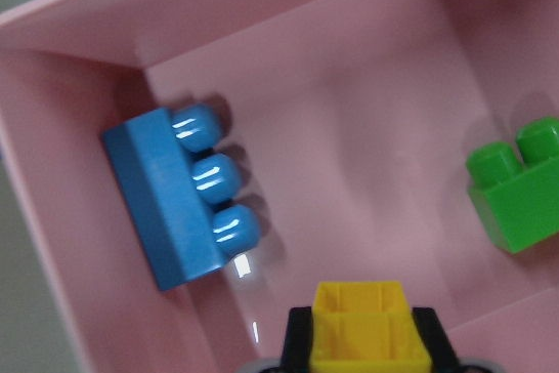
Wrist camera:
how far left or right do the fingers have to go to be in line with the green block at 526,202
Round it.
Answer:
Right by 0.09 m
What advance is still needed to bring the fingertips level with the green block at 526,202? Round it.
Answer:
Approximately 0.10 m
What's the distance to the yellow block at 360,333 from the camera position? Round it.
Answer:
Approximately 0.13 m
